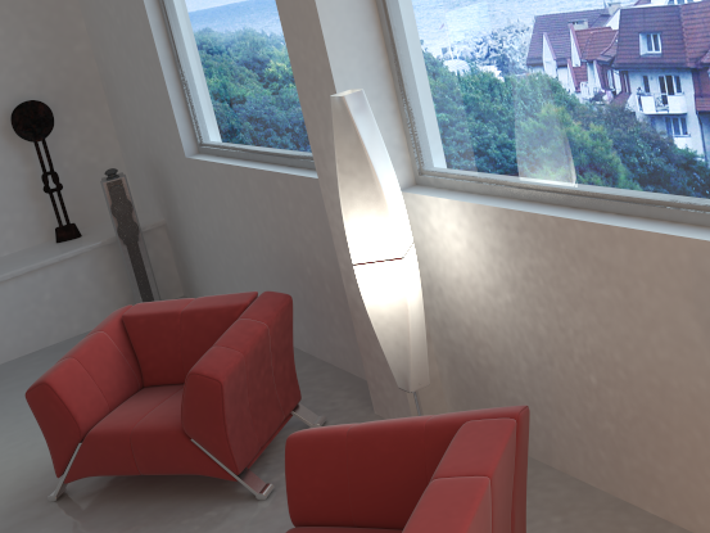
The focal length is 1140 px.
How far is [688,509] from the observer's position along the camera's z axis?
4379mm

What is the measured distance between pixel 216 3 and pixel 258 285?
1843 mm

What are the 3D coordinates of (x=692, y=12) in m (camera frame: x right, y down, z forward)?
(1.06, -0.81, 3.70)

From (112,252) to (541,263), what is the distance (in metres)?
4.74

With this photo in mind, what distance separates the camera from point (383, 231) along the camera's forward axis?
4.88 metres

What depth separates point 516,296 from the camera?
192 inches

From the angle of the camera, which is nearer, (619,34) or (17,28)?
(619,34)

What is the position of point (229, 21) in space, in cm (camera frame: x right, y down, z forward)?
(-75, -147, 677)

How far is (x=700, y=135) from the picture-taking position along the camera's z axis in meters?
3.86

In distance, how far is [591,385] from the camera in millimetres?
4641

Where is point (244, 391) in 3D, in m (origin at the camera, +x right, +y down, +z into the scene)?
(-0.53, 0.60, 5.46)

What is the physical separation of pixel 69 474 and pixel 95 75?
4.19m

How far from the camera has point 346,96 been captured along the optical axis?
4767 millimetres

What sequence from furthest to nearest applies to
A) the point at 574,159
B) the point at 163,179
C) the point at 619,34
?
1. the point at 163,179
2. the point at 574,159
3. the point at 619,34

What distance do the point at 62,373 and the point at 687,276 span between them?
315 centimetres

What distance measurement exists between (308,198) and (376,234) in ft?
4.92

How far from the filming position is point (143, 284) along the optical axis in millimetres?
8429

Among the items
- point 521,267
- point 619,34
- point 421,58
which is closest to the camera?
point 619,34

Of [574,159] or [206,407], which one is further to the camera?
[206,407]

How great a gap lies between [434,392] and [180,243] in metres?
3.44

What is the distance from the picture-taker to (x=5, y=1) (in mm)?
8516

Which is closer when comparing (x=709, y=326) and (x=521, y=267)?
(x=709, y=326)

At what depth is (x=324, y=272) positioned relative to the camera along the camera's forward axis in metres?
6.49
